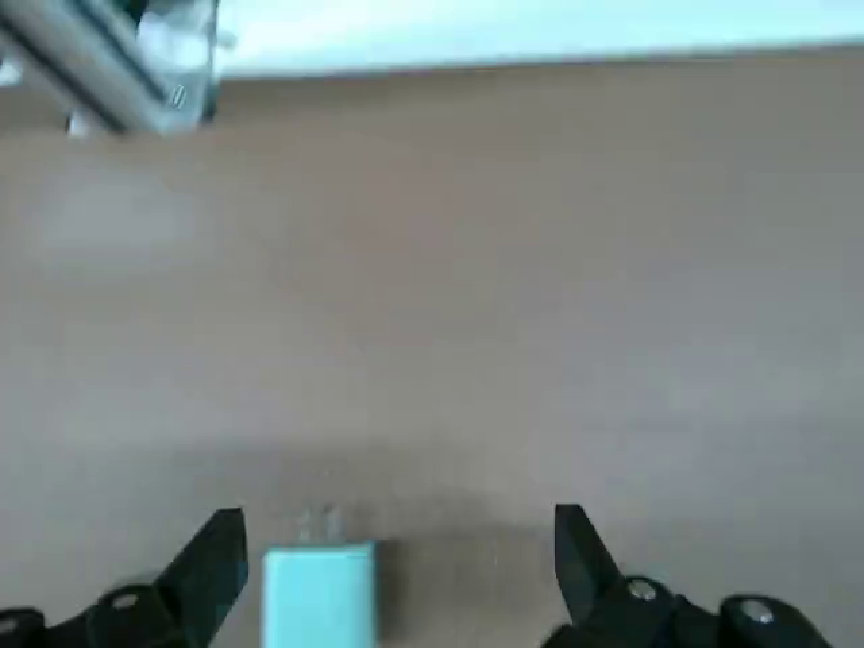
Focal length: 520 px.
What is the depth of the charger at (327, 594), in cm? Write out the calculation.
Physical span ≈ 4.4 cm
Opposite edges: (262, 594), (374, 594)
Span in the image = 374 - 262 = 112 px
Distance = focal length * physical span / span in the image = 520 * 4.4 / 112 = 20.4 cm
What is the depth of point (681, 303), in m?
0.250
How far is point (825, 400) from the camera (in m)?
0.235
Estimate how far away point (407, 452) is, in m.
0.241
